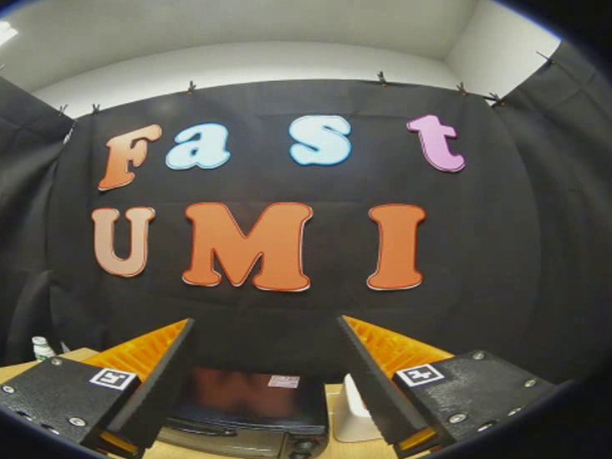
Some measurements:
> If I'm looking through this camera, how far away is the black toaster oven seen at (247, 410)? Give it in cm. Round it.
It's about 41 cm away.
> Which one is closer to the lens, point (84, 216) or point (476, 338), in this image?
Point (476, 338) is in front.
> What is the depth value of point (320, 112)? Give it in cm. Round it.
Around 84 cm.
